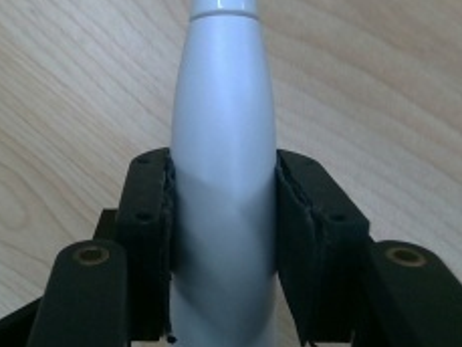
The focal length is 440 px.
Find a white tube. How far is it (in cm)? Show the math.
Pixel: (222, 126)
Edges: (172, 157), (275, 157)
Apparent size = 275 − 172 = 103 px
Actual size ≈ 2.2 cm
Depth = focal length × actual size / apparent size = 440 × 2.2 / 103 = 9.4 cm
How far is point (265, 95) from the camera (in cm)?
9.5
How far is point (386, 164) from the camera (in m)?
0.147
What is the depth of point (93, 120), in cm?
15.7
